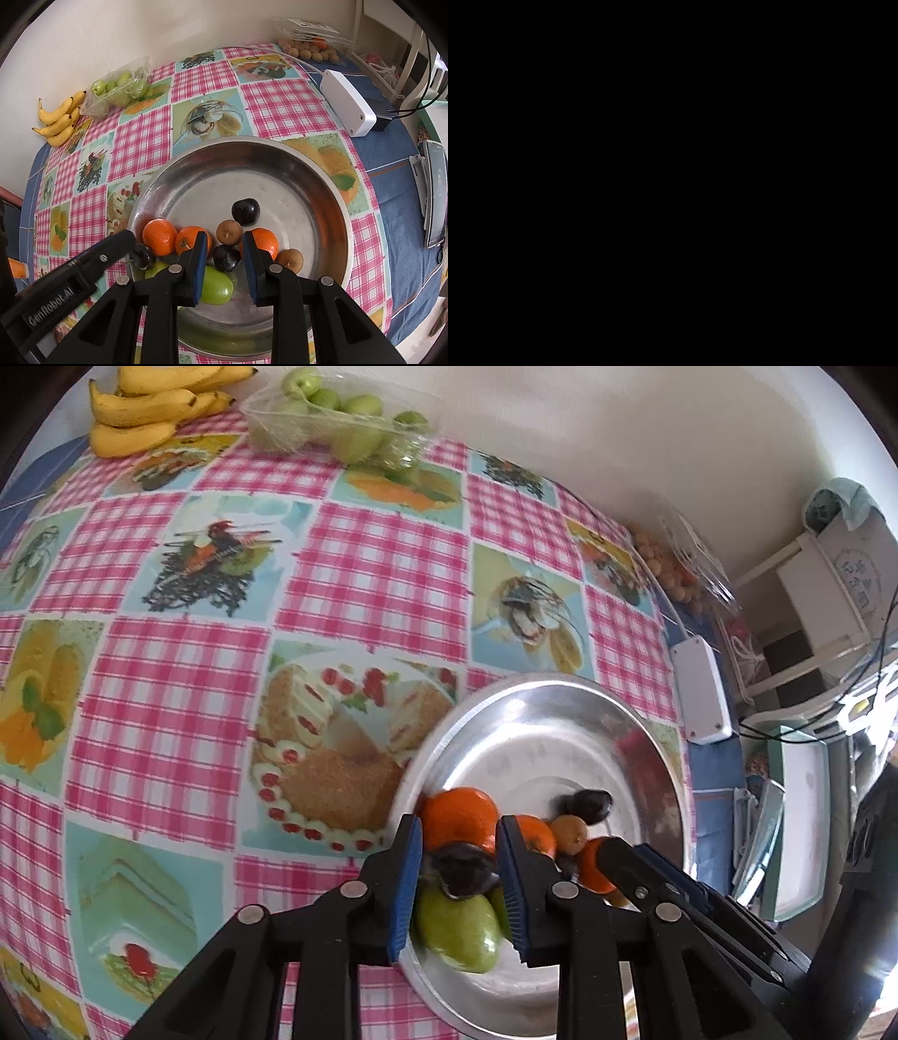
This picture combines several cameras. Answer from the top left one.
As seen in the photo, which lies farther from the camera: the steel bowl seen at (289,201) or the dark plum seen at (226,257)? the steel bowl
As seen in the photo, which lies farther from the camera: pixel (166,62) or pixel (233,142)? pixel (166,62)
As seen in the photo, which lies farther from the camera: pixel (198,102) or the white box seen at (347,102)? pixel (198,102)
As seen in the photo, which lies farther from the camera: pixel (262,335) or pixel (308,120)? pixel (308,120)
As seen in the photo, which lies farther from the camera: pixel (229,184) or pixel (89,195)? pixel (89,195)
distance the steel bowl seen at (289,201) and the dark plum seen at (226,257)
Give it in m. No need to be exact. 0.09 metres
I need the actual distance from the white box seen at (347,102) to pixel (308,120), not the on-screen one. Give it in m. No need to be exact. 0.07 metres
